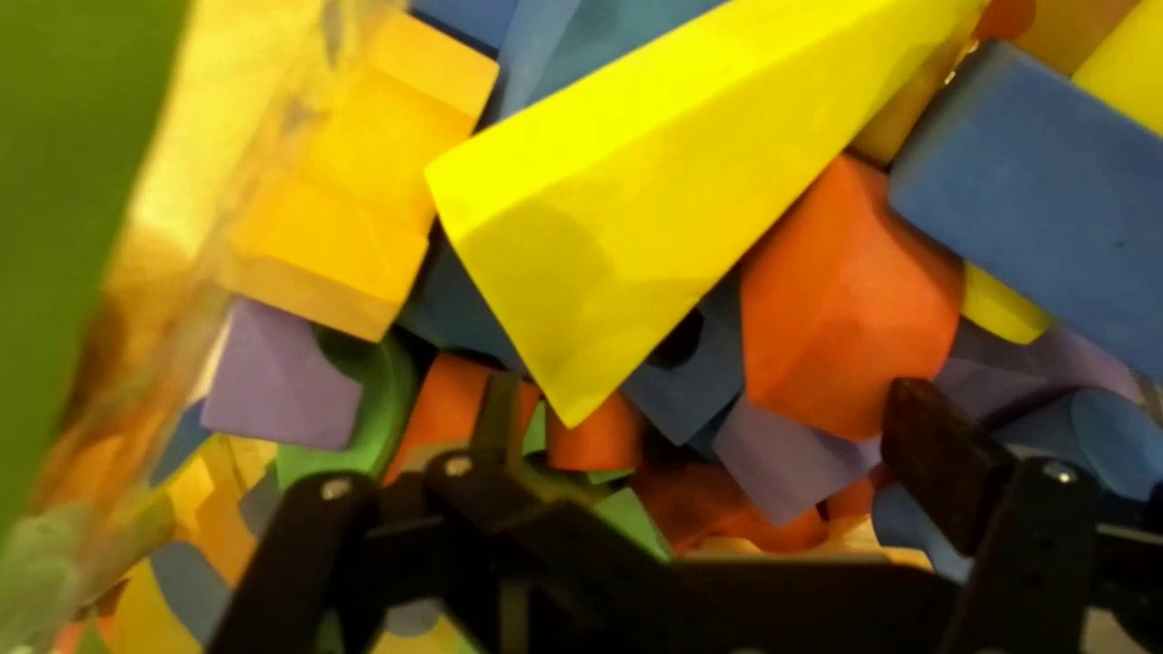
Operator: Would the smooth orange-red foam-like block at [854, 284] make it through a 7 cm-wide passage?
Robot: Yes
